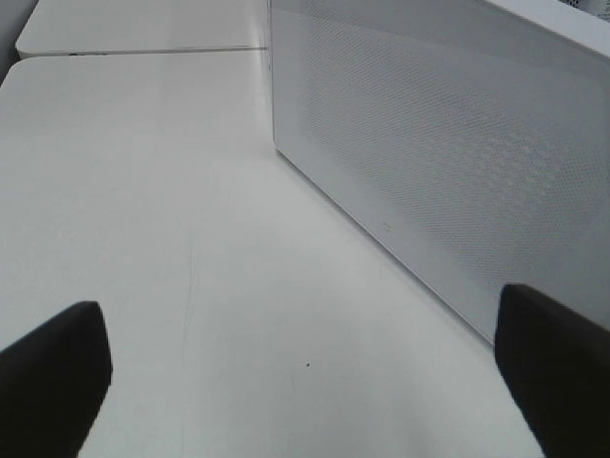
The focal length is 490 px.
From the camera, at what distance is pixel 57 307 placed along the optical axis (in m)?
0.416

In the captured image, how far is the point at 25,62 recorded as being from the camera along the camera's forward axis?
0.659 meters

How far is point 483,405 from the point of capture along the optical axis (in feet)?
1.211

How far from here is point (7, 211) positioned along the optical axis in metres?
0.486

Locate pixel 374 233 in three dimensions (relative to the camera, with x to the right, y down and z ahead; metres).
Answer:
(0.066, 0.004, 0.462)

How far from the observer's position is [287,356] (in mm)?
391

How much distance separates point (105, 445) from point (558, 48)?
36.7cm

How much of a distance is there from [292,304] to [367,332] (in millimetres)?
67

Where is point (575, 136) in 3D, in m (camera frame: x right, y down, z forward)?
(0.137, -0.047, 0.248)

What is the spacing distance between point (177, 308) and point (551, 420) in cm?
35.4

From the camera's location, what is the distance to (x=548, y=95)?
0.249 m

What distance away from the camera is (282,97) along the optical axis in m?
0.476

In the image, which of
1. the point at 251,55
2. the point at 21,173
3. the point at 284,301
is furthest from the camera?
the point at 251,55

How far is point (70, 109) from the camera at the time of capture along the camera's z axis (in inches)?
23.37

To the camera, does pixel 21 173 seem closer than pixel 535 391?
No

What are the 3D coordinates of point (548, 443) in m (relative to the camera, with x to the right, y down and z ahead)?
(0.050, 0.044, 0.104)

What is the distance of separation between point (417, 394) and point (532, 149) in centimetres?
20.0

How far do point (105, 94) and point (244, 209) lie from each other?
0.273 m

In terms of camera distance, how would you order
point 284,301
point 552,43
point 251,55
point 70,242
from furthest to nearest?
point 251,55 > point 70,242 > point 284,301 > point 552,43

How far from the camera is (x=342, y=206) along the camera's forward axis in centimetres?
48.7

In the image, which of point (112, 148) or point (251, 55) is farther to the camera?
point (251, 55)

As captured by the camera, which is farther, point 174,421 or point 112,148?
point 112,148

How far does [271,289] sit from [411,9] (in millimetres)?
250
